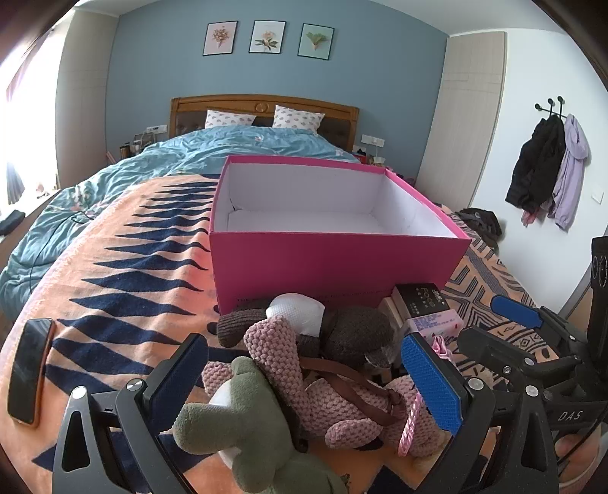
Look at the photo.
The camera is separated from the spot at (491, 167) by 1.26 m.
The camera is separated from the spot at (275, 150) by 1.44 m.
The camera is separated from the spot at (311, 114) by 1.67 m.
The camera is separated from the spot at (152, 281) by 0.24 m.
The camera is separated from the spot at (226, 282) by 0.20 m.
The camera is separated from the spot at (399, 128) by 1.93 m.
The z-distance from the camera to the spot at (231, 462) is 0.08 m.
